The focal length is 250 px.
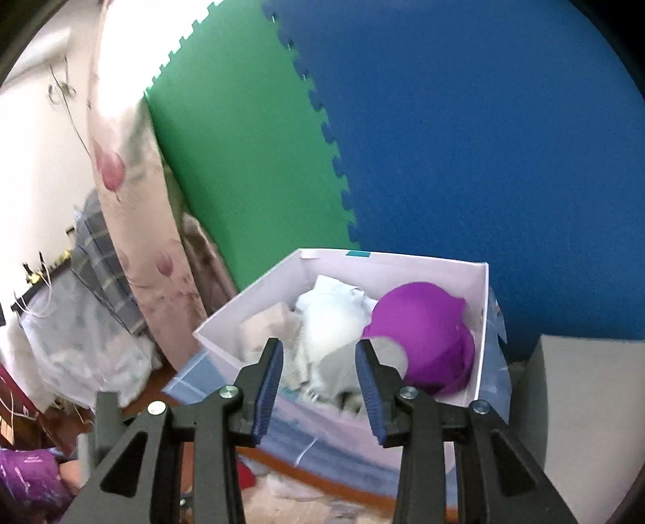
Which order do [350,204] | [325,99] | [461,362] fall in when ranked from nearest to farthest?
[461,362]
[325,99]
[350,204]

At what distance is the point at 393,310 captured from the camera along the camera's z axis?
262 mm

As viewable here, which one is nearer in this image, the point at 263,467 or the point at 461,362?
the point at 461,362

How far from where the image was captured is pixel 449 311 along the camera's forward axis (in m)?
0.25

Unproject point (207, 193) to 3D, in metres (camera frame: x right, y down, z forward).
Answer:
(-0.366, -0.278, 0.727)

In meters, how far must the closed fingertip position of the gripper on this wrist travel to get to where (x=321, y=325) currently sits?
0.19

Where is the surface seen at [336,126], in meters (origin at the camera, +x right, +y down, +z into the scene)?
(0.035, -0.288, 0.410)

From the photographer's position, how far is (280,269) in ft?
1.24

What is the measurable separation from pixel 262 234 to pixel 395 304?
523 millimetres

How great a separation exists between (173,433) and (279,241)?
0.63 m

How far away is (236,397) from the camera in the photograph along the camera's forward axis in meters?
0.07

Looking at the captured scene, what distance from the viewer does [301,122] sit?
43.7 cm

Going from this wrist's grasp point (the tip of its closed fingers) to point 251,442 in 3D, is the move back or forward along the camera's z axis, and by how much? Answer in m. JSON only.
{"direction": "back", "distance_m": 0.065}

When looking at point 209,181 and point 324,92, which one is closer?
point 324,92

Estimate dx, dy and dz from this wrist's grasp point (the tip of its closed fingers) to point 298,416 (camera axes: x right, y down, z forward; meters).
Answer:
(-0.019, 0.091, 0.073)

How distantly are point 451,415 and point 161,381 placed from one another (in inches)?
51.60

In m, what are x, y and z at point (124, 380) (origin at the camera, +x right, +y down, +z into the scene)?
(-0.935, 0.497, 0.849)

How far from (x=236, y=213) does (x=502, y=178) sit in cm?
68.5

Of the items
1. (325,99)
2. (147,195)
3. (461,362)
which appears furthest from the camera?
(147,195)

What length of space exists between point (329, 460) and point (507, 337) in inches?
19.49

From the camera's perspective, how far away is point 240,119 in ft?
1.61

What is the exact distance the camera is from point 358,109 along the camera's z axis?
1.202ft

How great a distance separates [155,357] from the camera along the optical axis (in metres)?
0.99

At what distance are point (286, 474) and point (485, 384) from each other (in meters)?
0.26

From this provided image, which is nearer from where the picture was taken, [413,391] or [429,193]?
[413,391]

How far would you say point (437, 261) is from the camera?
0.29m

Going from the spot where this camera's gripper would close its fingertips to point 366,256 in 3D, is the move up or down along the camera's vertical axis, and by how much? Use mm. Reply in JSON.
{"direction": "up", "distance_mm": 66}
